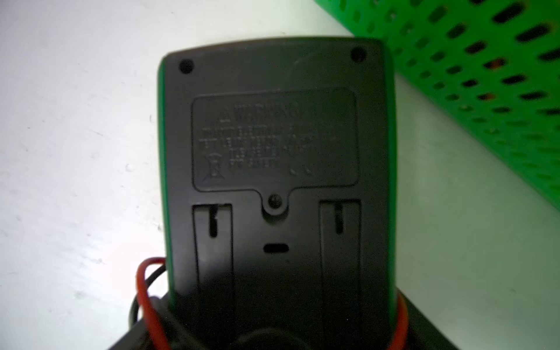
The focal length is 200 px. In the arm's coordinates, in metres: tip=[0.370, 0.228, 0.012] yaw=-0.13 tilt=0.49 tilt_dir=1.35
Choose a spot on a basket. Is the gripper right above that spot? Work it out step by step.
Basket: pixel (475, 51)
Going straight down, the gripper lands at: (281, 282)
Error right in the image ≈ 0.063 m
Error up in the image ≈ 0.089 m
Image right, in the arm's axes = (cos(yaw), sin(yaw)) = (cos(-0.13), sin(-0.13)) = (0.992, -0.130)
Image up, in the arm's axes = (-sin(yaw), cos(yaw)) = (0.130, 0.992)
Move = error right × image right + error up × image up = 0.063 × (0.992, -0.130) + 0.089 × (0.130, 0.992) = (0.074, 0.080) m
Target = tip + move = (0.370, 0.228) + (0.074, 0.080) = (0.444, 0.308) m
Distance to move = √(0.074² + 0.080²) = 0.109 m
Lined up (within 0.02 m)? 0.109 ≥ 0.02, so no
